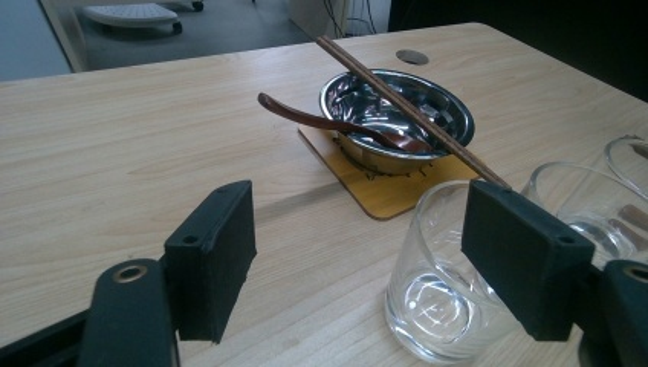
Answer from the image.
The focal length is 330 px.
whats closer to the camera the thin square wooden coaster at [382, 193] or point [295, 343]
point [295, 343]

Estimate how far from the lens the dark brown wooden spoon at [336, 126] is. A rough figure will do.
roughly 0.24 m

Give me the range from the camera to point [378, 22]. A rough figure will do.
roughly 1.79 m

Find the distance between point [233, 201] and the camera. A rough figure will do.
roughly 0.09 m

